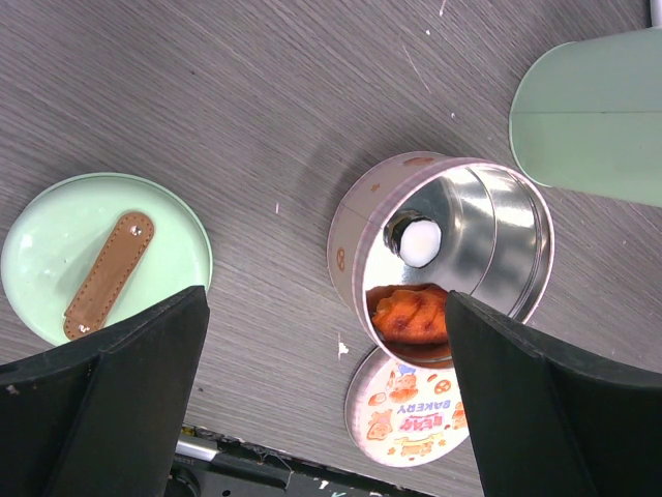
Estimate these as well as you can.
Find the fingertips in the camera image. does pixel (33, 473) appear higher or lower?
lower
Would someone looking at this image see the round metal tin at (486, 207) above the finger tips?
yes
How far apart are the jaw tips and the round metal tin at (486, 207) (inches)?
7.0 inches
